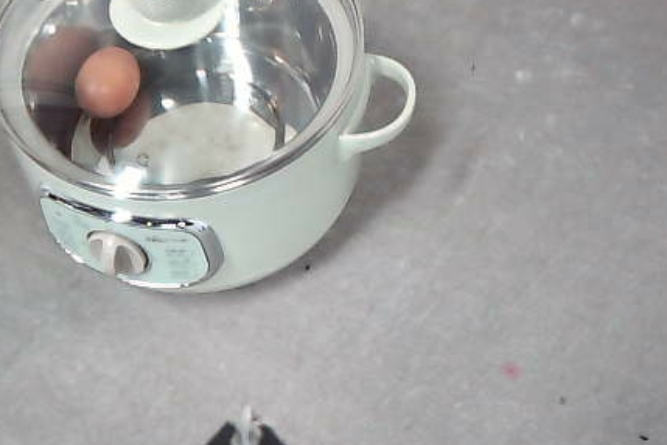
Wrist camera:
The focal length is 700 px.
### distance from camera to the egg? In cm, please. Leave out the unit.
50.4

### In this image, is the egg narrower than 8 cm? Answer yes or no.
yes

### Depth reading at the pot? In cm, please. Leave out the unit.
54.8

